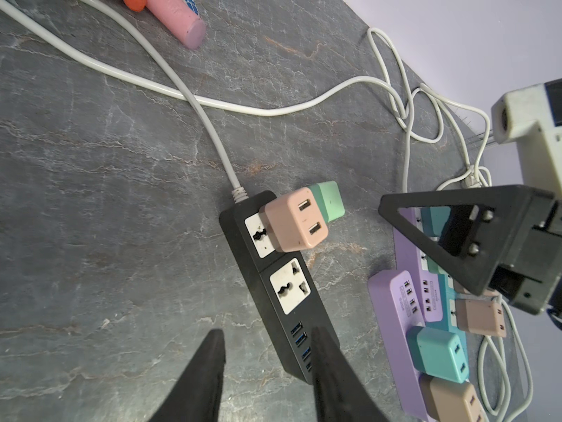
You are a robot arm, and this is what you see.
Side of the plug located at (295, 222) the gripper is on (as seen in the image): left
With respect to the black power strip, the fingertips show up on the left side of the frame.
